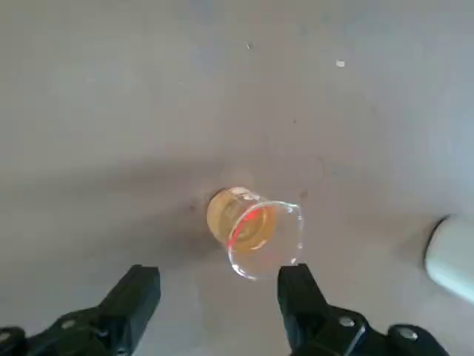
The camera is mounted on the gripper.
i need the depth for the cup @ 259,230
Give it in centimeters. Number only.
32.4
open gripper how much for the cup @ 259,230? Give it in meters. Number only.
0.073
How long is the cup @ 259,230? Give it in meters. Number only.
0.111
